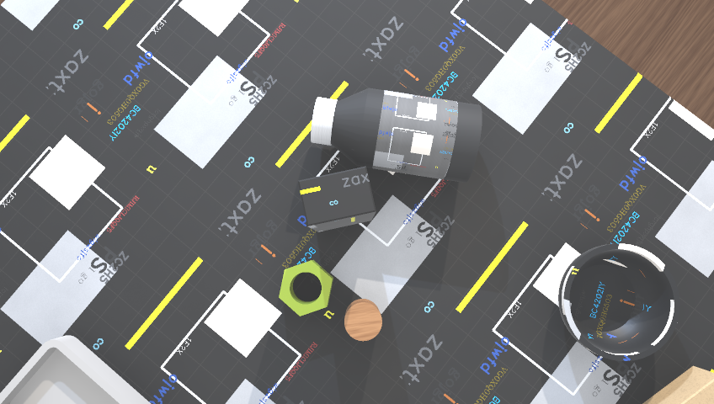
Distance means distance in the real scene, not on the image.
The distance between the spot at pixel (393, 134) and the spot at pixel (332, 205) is 6.9 cm.
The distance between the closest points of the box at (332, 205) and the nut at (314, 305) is 1.9 cm.
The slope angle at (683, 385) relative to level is 90°.
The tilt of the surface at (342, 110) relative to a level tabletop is 36°.
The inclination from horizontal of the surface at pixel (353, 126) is 34°.
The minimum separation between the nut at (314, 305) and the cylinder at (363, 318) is 1.3 cm.
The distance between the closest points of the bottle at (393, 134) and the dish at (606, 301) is 8.6 cm.
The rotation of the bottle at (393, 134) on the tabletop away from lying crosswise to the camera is 9°.
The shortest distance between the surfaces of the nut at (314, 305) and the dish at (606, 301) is 14.7 cm.
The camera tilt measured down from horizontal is 85°.
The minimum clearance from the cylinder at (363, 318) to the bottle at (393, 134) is 8.6 cm.
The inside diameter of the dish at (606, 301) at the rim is 6.6 cm.
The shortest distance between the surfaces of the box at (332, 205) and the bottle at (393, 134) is 0.9 cm.
